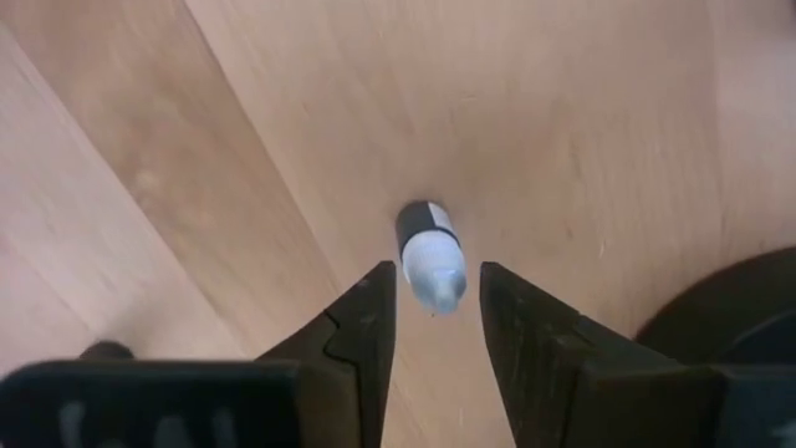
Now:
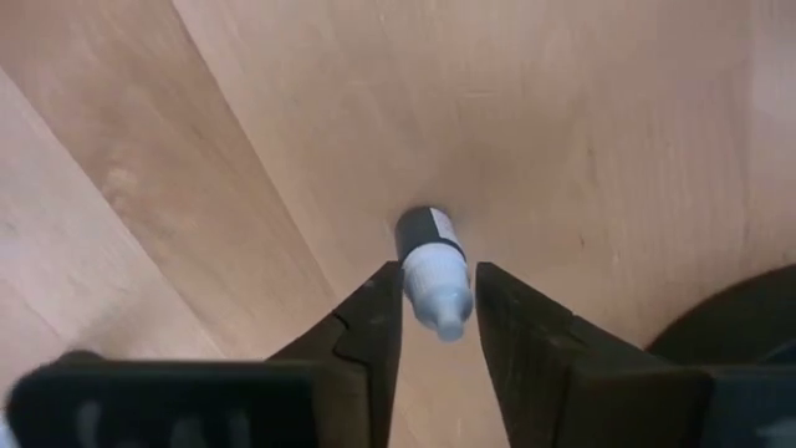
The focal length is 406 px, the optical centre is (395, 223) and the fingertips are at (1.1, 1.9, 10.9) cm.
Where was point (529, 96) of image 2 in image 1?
[516, 100]
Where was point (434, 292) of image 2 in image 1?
[430, 272]
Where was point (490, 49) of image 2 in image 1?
[479, 57]
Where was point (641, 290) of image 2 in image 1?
[627, 278]
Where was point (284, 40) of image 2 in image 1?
[294, 54]
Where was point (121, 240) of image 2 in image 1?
[146, 237]
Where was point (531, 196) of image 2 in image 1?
[521, 190]
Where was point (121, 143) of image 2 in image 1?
[148, 149]
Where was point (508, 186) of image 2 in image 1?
[498, 181]
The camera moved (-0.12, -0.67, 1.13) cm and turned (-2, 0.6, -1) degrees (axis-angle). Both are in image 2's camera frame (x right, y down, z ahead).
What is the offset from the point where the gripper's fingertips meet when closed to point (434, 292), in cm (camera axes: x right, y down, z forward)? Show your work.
Same point in image 1: (430, 272)
Lens distortion: small
Without the rotation = (430, 272) rotated by (2, -0.6, 1) degrees = (425, 258)
Parallax in y = 258 - 292 = -34 px
Pixels from centre = 258 - 223 = 35 px
Depth = (focal length × move down - pixels from centre × move ahead) / parallax = (406 × (-0.67) - 35 × 1.13) / (-34) = (-272.02 - 39.55) / (-34) = -311.57 / (-34) = 9.2 cm
Right of the camera = (x - centre x) × depth / focal length = (434 - 395) × 9.2 / 406 = 0.9 cm
Down from the camera = (y - centre y) × depth / focal length = (292 - 223) × 9.2 / 406 = 1.6 cm
From the fingertips = (right, down, depth) - fingertips = (0.9, 1.6, 9.2) - (1.1, 1.9, 10.9) = (-0.2, -0.3, -1.7) cm
Between the fingers? yes
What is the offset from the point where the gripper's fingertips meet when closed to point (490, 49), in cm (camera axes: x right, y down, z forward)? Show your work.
Same point in image 1: (479, 57)
Lens distortion: small, but the parallax is too slight for a reliable depth
Estimated depth ≈ 10.8 cm
Right of the camera = (x - centre x) × depth / focal length = (490 - 395) × 10.8 / 406 = 2.5 cm
Down from the camera = (y - centre y) × depth / focal length = (49 - 223) × 10.8 / 406 = -4.6 cm
From the fingertips = (right, down, depth) - fingertips = (2.5, -4.6, 10.8) - (1.1, 1.9, 10.9) = (1.4, -6.5, -0.1) cm
Between the fingers? no
